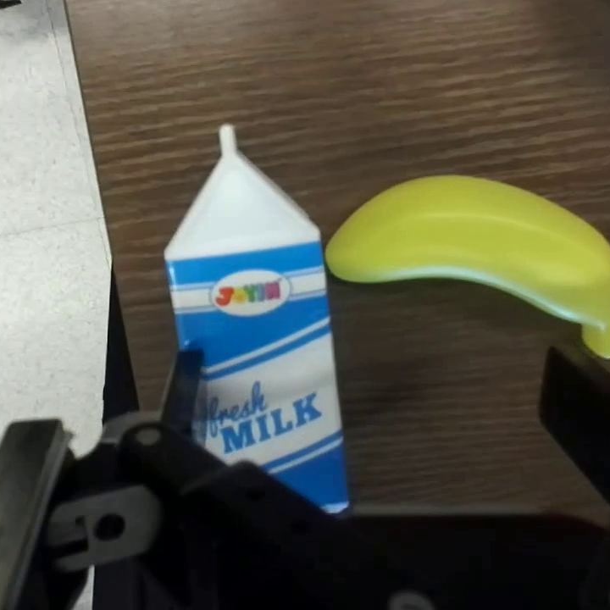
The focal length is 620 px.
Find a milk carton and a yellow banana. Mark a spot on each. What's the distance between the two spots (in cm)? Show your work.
Milk carton: pixel (266, 340), depth ≈ 15.9 cm
Yellow banana: pixel (477, 234), depth ≈ 17.2 cm
Gap in the image plane ≈ 6.5 cm
Depth gap = 17.2 − 15.9 = 1.3 cm
Total distance = √(gap in the image plane² + depth gap²) = √(6.5² + 1.3²) = 6.6 cm
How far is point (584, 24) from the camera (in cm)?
18.6
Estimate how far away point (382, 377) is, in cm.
21.0
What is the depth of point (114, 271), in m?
0.20
